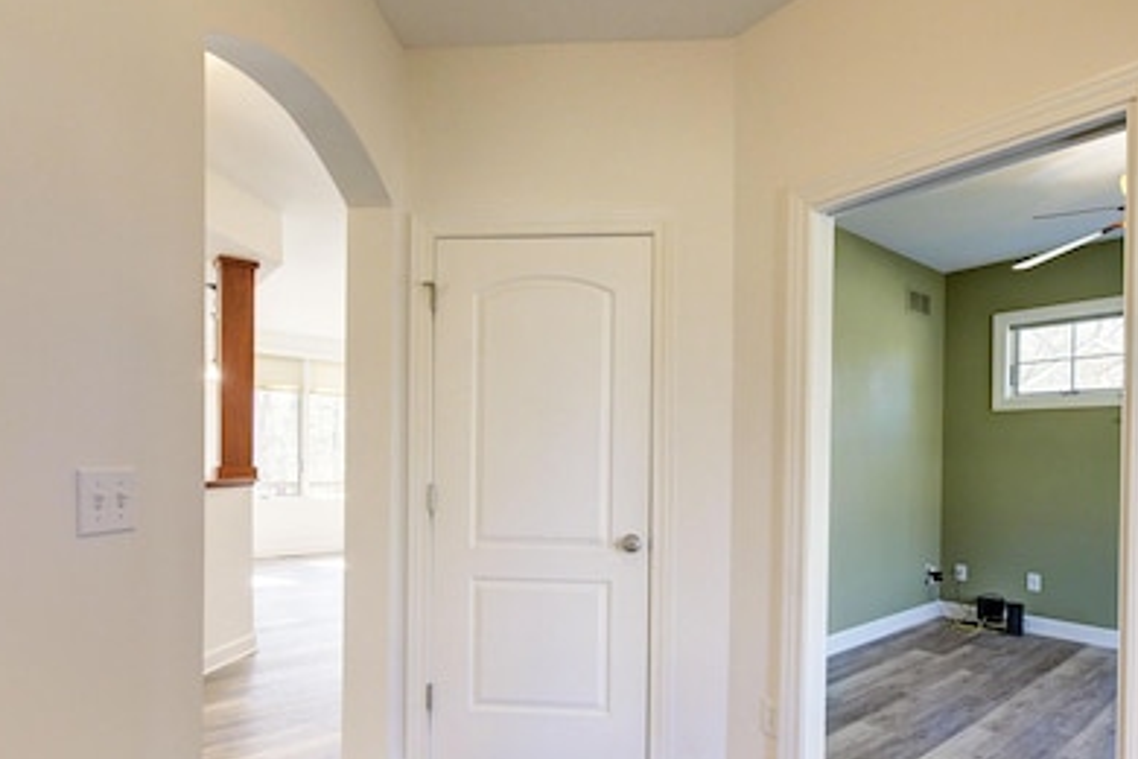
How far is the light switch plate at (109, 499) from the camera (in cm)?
116.9
